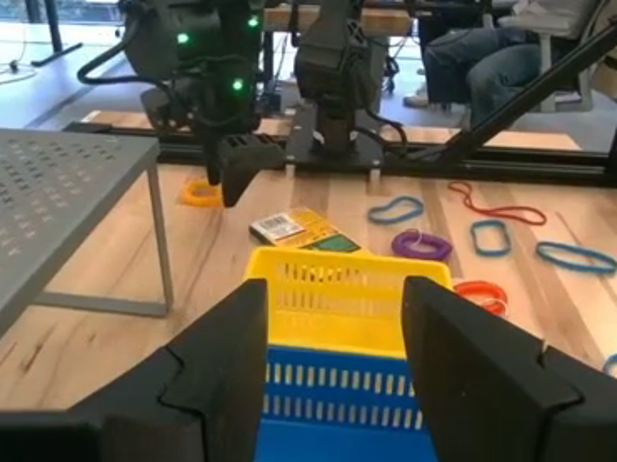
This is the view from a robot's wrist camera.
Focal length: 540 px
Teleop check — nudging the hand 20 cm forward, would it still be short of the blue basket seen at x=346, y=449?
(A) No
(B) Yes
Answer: A
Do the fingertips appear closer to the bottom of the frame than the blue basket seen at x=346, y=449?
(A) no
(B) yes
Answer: A
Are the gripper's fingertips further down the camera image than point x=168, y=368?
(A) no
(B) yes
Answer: A
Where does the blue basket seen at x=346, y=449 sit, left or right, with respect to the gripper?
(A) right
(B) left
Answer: A
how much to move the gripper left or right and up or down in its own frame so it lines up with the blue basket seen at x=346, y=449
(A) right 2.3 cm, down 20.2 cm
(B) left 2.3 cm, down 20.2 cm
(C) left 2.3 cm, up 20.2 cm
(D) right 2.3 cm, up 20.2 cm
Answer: A
